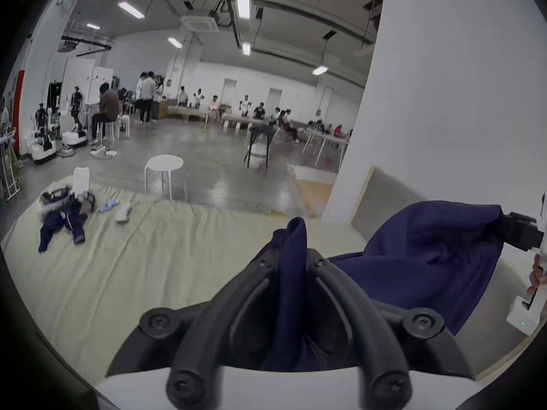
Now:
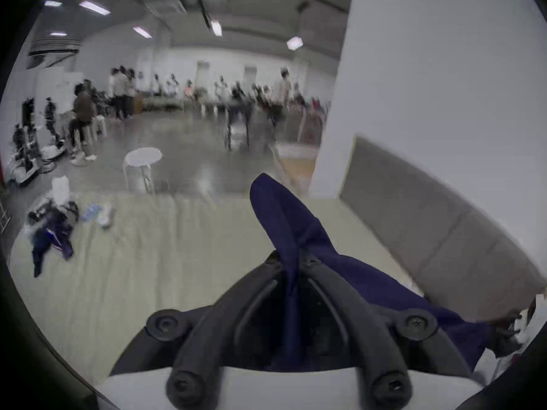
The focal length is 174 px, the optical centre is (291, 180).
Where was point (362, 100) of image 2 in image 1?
[381, 130]
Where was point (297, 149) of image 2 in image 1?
[314, 173]
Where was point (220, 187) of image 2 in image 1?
[237, 202]
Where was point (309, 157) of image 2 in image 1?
[326, 182]
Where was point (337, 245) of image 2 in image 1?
hidden
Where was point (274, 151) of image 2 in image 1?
[291, 173]
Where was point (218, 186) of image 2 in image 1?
[235, 201]
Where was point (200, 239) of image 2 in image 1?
[214, 248]
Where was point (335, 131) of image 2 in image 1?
[353, 159]
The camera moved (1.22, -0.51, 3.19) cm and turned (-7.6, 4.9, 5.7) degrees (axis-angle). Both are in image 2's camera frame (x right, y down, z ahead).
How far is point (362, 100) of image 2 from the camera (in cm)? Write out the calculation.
Match in image 1: (381, 130)
Lens distortion: too large to triangulate
Depth ≈ 96.4 cm
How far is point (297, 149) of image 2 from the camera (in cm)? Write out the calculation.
Match in image 1: (314, 173)
Lens distortion: small
Corrected for the turn = (314, 173) rotated by (7.6, -4.9, -5.7) degrees = (297, 148)
Parallax in y = 148 - 149 = -1 px, too small to triangulate
Depth ≈ 350.6 cm
